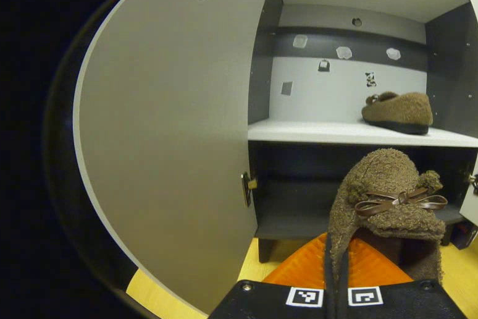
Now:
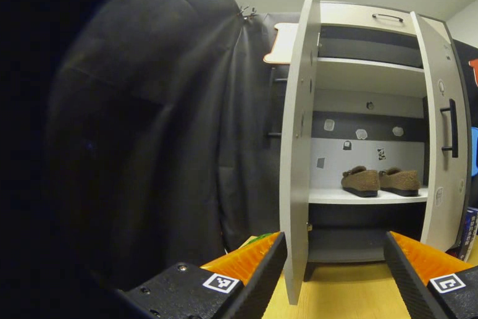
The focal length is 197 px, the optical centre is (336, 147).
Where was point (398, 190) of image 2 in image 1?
[395, 126]
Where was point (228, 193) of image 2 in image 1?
hidden
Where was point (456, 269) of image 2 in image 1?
on the gripper
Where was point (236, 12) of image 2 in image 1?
out of view
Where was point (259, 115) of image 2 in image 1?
hidden
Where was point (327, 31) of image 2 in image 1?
out of view
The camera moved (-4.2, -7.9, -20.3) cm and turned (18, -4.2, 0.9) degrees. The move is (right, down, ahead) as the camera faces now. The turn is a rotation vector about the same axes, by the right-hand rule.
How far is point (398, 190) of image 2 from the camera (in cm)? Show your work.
Match in image 1: (395, 126)
Lens distortion: too large to triangulate
Depth by eye ≈ 57.8 cm
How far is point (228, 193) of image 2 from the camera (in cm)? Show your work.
Match in image 1: hidden, so can't triangulate
Depth by eye ≈ 73.4 cm
